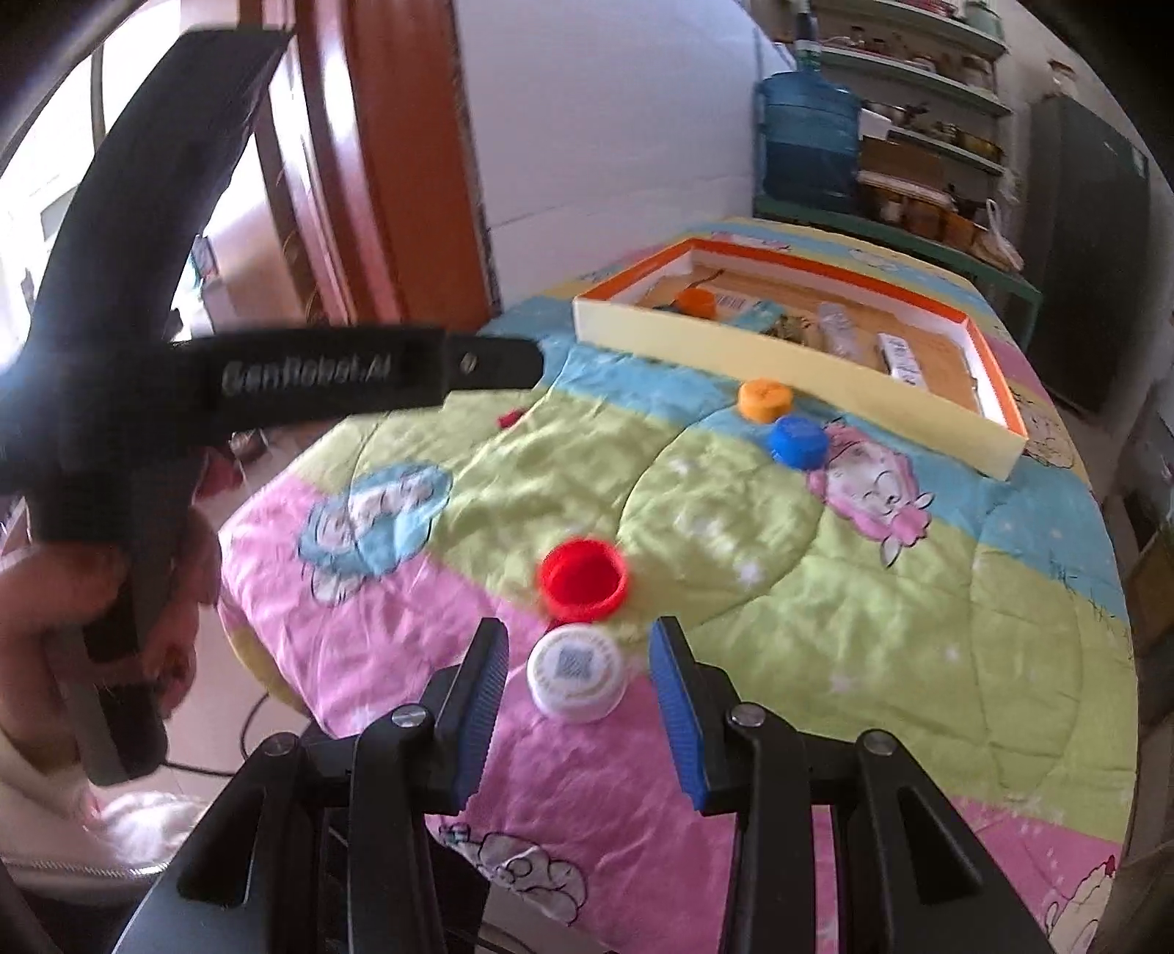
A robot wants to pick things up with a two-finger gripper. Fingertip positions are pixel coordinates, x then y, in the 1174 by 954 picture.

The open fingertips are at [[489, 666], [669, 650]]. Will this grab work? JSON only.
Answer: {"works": true}

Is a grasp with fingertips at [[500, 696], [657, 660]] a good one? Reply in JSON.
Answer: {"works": true}

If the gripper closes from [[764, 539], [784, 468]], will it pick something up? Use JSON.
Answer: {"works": false, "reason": "misses"}

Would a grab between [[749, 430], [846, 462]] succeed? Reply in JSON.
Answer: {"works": true}

